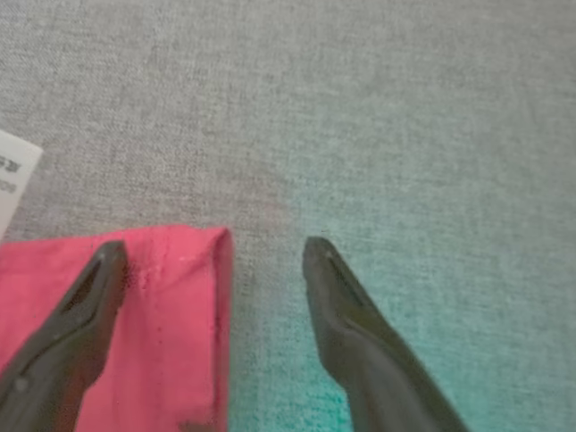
- depth to the surface at x=387, y=259 (cm): 12.0
- larger camera distance the surface at x=376, y=393 or the surface at x=313, y=132: surface at x=313, y=132
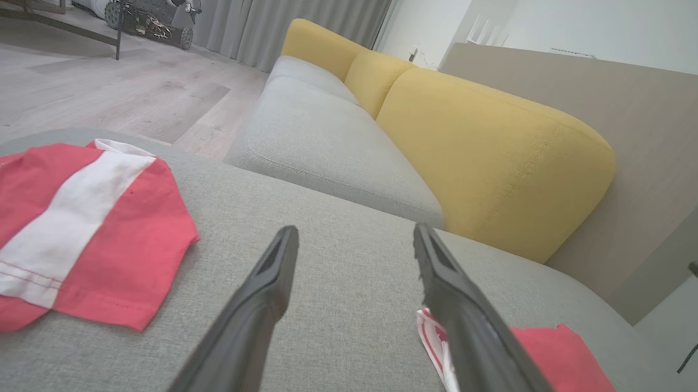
- depth to the surface at x=212, y=263 (cm): 25.6
- larger camera distance the surface at x=543, y=197 or the surface at x=357, y=286: surface at x=543, y=197
